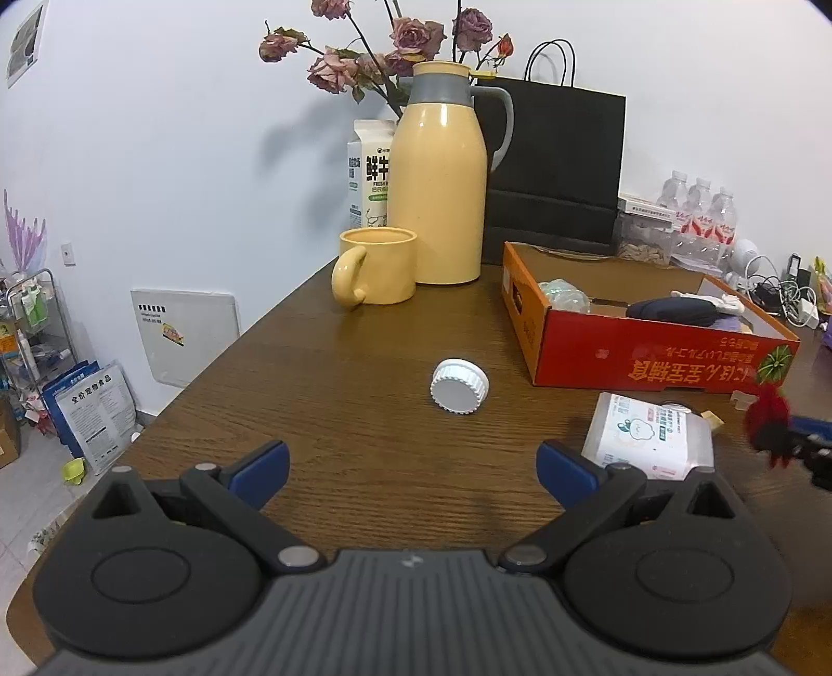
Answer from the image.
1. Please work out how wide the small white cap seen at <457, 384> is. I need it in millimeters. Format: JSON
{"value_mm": 39}
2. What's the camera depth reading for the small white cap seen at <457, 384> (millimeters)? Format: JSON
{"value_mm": 264}
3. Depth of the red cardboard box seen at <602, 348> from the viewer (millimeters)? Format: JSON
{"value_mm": 289}
